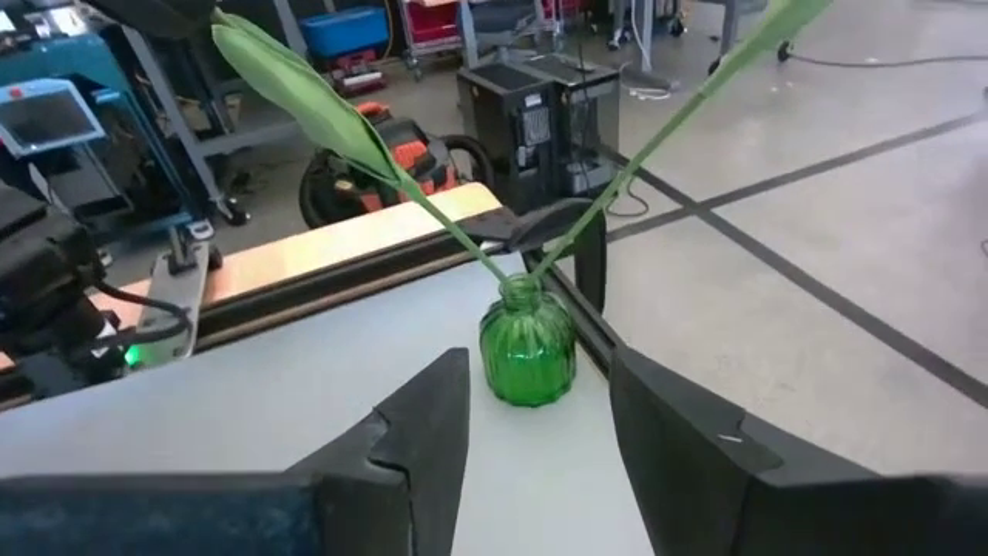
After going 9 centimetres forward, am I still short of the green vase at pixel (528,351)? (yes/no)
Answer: yes
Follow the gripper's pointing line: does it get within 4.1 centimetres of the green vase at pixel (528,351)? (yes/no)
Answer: no
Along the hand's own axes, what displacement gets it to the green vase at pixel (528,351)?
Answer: right: 1.0 centimetres, down: 9.8 centimetres and forward: 18.5 centimetres
